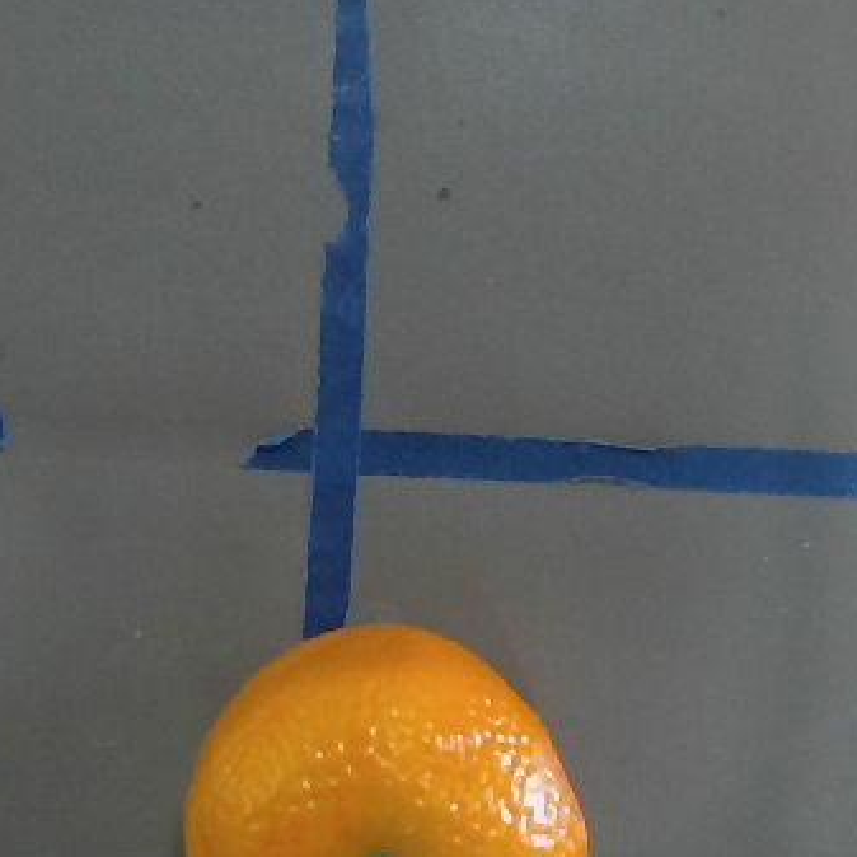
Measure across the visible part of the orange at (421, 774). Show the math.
True size ≈ 6.6 cm
Edges: (194, 774), (563, 774)
Size in pixels = 563 - 194 = 369 px
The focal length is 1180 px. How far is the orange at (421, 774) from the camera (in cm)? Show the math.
Distance from the camera = focal length * true size / size in pixels = 1180 * 6.6 / 369 = 21.1 cm
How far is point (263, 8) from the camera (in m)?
0.26
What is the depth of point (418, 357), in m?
0.26
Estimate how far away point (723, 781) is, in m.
0.25
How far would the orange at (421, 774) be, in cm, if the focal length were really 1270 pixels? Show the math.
Distance from the camera = focal length * true size / size in pixels = 1270 * 6.6 / 369 = 22.7 cm
